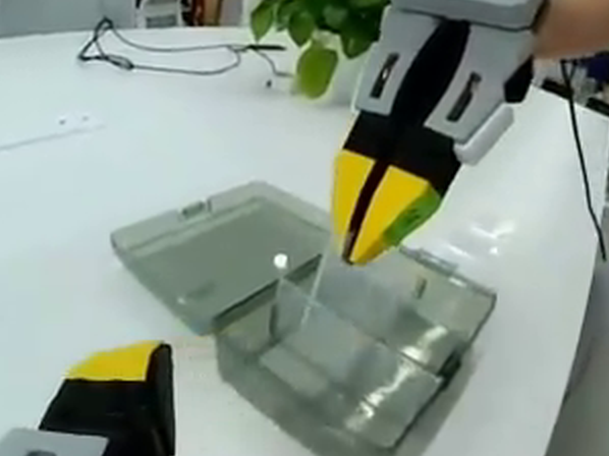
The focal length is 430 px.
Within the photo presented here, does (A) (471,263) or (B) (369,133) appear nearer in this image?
(B) (369,133)

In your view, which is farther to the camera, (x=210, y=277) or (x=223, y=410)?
(x=210, y=277)

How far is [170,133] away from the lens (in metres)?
0.53

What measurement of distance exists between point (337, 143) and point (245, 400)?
429 millimetres

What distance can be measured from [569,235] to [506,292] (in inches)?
7.49

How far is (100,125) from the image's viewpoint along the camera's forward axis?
1.665 ft

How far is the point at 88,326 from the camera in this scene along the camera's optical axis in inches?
10.17

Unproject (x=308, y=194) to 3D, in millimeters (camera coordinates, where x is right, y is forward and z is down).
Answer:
(4, 462, -36)

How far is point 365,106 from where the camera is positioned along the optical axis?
19.9cm

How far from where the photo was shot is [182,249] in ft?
1.00

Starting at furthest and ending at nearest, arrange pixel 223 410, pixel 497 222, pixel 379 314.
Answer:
pixel 497 222 → pixel 379 314 → pixel 223 410

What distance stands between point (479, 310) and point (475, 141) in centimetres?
15.4

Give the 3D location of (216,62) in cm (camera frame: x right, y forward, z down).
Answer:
(-20.4, 87.8, -34.9)

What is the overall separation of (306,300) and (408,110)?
122mm

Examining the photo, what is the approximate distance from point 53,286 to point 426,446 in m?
0.27

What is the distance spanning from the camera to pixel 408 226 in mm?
182

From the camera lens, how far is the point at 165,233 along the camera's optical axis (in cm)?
31.5

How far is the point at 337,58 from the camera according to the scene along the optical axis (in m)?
0.67

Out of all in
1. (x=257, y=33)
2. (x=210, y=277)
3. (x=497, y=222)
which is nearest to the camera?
(x=210, y=277)

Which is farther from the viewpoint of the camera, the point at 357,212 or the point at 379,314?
the point at 379,314

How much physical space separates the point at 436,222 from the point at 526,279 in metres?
0.12

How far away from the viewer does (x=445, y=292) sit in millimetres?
302

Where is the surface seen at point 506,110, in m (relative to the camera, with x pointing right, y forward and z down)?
(0.085, 0.164, -0.049)
